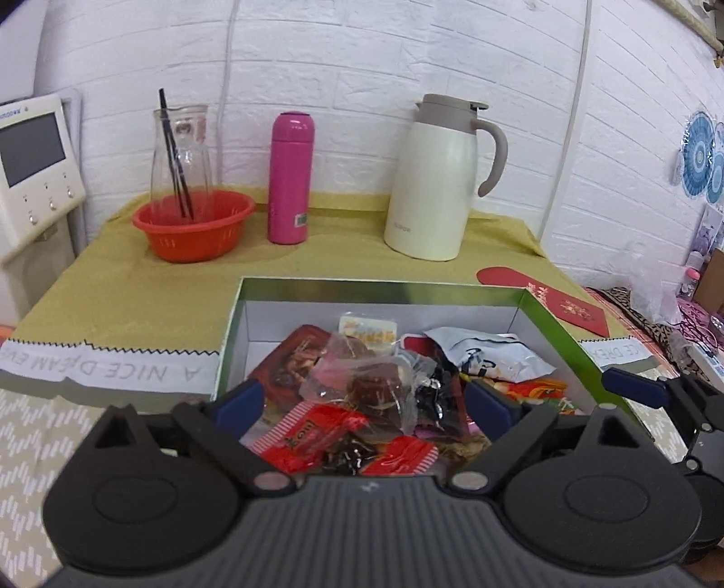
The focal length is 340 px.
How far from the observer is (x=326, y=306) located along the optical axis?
11.36 inches

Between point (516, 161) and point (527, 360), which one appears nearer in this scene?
point (527, 360)

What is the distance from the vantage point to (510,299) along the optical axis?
327 mm

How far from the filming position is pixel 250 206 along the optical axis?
0.436 m

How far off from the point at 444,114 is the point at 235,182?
1.150 feet

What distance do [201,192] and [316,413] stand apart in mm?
366

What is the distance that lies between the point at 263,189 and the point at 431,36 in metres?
0.391

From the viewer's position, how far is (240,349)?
0.801ft

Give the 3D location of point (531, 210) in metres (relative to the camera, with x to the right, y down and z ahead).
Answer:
(0.340, -0.195, 0.651)

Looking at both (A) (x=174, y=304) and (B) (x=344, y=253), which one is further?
(B) (x=344, y=253)

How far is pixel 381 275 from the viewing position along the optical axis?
45.7 cm

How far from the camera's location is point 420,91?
48.6 cm

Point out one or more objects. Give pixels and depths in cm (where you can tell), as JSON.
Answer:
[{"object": "glass carafe", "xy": [181, 149]}, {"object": "green box", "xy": [557, 326], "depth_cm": 27.8}, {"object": "pink flask", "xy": [292, 177], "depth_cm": 44.7}, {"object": "white pouch", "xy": [493, 355], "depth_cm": 25.8}, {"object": "cream thermos jug", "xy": [435, 181], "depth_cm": 46.6}, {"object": "red envelope", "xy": [548, 301]}]

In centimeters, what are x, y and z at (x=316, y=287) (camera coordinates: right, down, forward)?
(-4.7, -1.1, 27.7)

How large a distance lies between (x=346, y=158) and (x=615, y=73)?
2.194 ft

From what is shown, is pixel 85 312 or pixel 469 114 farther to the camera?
pixel 469 114

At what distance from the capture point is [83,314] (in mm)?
274

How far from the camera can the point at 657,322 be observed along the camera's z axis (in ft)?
2.069
